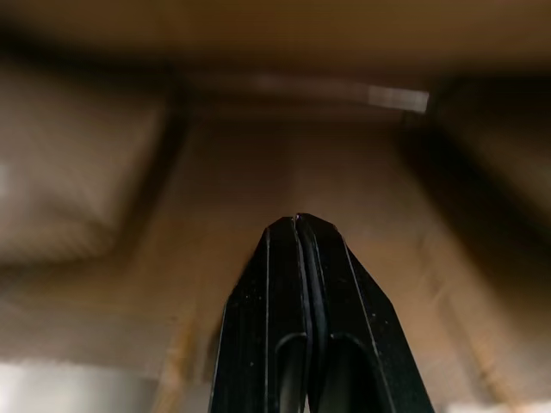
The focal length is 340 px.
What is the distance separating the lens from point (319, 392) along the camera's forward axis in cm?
6.1

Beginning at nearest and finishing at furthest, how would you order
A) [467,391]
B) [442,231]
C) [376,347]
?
[376,347], [467,391], [442,231]

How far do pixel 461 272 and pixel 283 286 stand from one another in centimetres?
6.7

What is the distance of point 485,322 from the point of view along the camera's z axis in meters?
0.09

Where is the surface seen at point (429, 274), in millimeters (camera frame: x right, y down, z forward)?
(47, 21, 101)

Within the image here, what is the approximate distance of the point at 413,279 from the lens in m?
0.10

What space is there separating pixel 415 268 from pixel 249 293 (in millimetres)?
61

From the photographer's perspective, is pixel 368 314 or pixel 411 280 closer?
pixel 368 314

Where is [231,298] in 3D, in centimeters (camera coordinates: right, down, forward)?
(-0.8, 1.8, 6.7)

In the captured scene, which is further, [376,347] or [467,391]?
[467,391]

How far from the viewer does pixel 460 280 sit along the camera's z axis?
0.10m

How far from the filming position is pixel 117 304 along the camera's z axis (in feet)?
0.29

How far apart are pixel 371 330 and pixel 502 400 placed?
4.9cm

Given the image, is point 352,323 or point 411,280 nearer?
point 352,323

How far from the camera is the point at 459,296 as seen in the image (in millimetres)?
97

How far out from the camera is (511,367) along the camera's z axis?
8.3 cm

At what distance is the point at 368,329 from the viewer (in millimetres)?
56

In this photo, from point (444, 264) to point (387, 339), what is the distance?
2.29 inches

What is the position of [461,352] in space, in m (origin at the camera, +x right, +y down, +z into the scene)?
(0.047, 0.037, 0.084)

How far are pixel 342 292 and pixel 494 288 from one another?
6.4cm

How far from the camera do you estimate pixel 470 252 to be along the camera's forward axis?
0.347 ft

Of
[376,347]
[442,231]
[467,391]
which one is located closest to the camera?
[376,347]
